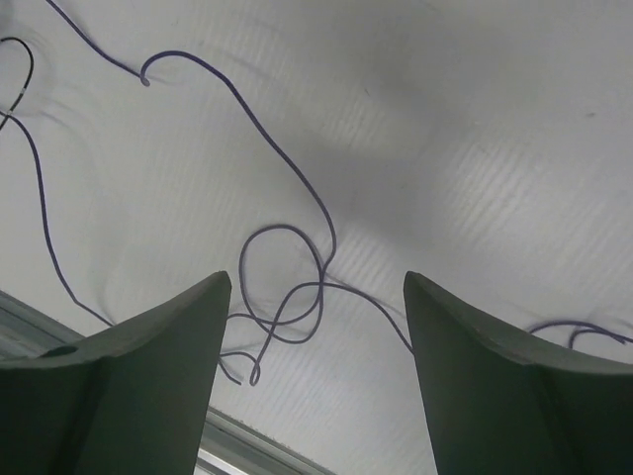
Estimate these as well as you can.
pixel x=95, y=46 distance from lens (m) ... 0.204
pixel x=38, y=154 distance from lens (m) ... 0.229
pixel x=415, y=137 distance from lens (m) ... 0.193
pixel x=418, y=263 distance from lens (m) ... 0.212
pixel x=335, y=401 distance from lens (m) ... 0.249
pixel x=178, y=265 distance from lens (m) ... 0.237
